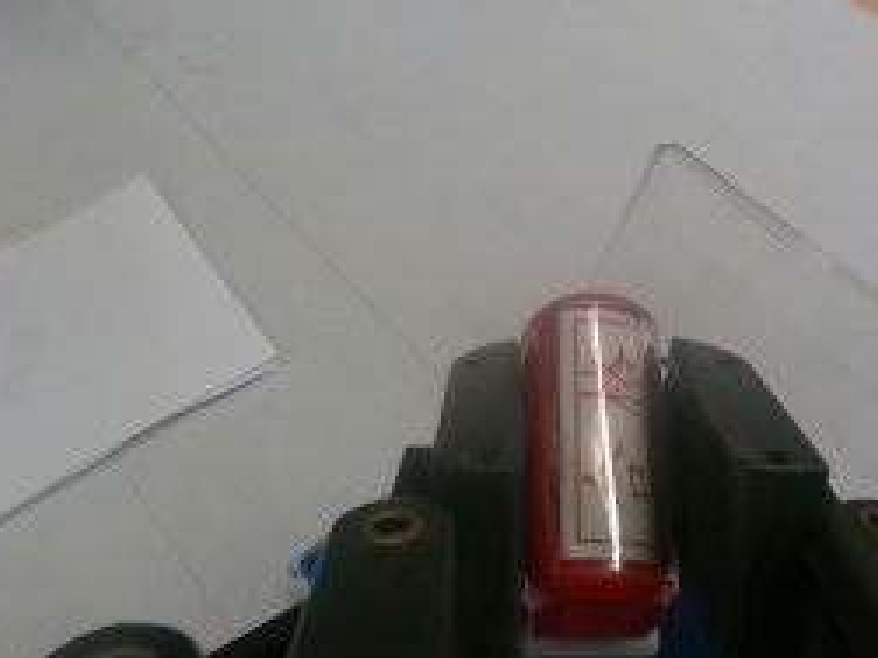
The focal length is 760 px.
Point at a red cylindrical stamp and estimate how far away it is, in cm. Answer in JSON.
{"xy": [596, 593], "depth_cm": 8.6}
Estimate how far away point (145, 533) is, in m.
0.212
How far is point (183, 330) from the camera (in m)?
0.249
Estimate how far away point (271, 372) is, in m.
0.243
